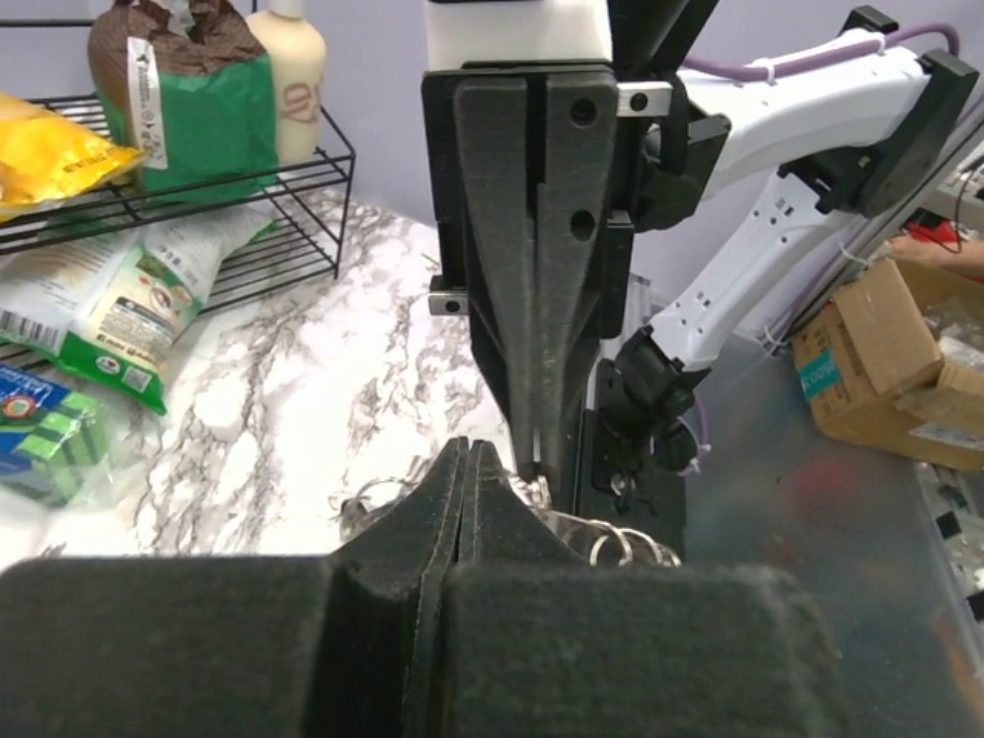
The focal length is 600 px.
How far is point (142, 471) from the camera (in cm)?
50.7
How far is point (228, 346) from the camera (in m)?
0.617
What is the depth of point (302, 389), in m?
0.613
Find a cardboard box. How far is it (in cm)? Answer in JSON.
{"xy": [883, 391], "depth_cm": 73.6}
